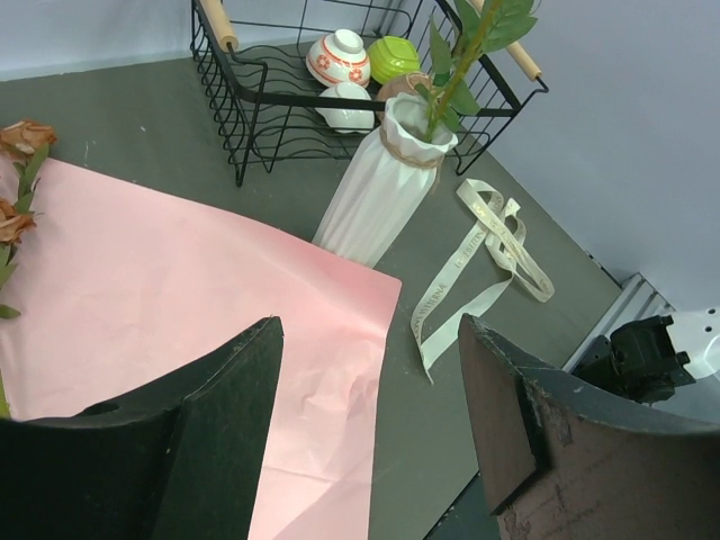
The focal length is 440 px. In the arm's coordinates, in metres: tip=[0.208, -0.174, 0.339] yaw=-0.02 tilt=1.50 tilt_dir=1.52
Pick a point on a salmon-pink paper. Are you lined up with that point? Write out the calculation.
Salmon-pink paper: at (169, 281)
Where the gripper would land if it went straight down: (244, 486)
Gap right in the picture ≈ -0.113 m
Gap up in the picture ≈ 0.193 m
Picture right, in the arm's axes = (cos(yaw), sin(yaw)) = (cos(-0.02), sin(-0.02)) = (1.000, -0.020)
Picture up, in the arm's axes = (-sin(yaw), cos(yaw)) = (0.020, 1.000)
Move = gap right × picture right + gap up × picture up = -0.113 × (1.000, -0.020) + 0.193 × (0.020, 1.000) = (-0.109, 0.195) m
New position = tip + move = (0.208, -0.174) + (-0.109, 0.195) = (0.099, 0.021) m
Distance to move = √((-0.109)² + 0.195²) = 0.223 m
Lined up (within 0.02 m)? 0.223 ≥ 0.02, so no
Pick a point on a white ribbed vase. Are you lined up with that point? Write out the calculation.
White ribbed vase: at (377, 191)
Where the gripper would land if it went straight down: (244, 486)
Gap right in the picture ≈ 0.061 m
Gap up in the picture ≈ 0.227 m
Picture right, in the arm's axes = (cos(yaw), sin(yaw)) = (cos(-0.02), sin(-0.02)) = (1.000, -0.020)
Picture up, in the arm's axes = (-sin(yaw), cos(yaw)) = (0.020, 1.000)
Move = gap right × picture right + gap up × picture up = 0.061 × (1.000, -0.020) + 0.227 × (0.020, 1.000) = (0.066, 0.226) m
New position = tip + move = (0.208, -0.174) + (0.066, 0.226) = (0.274, 0.052) m
Distance to move = √(0.066² + 0.226²) = 0.235 m
Lined up (within 0.02 m)? 0.235 ≥ 0.02, so no
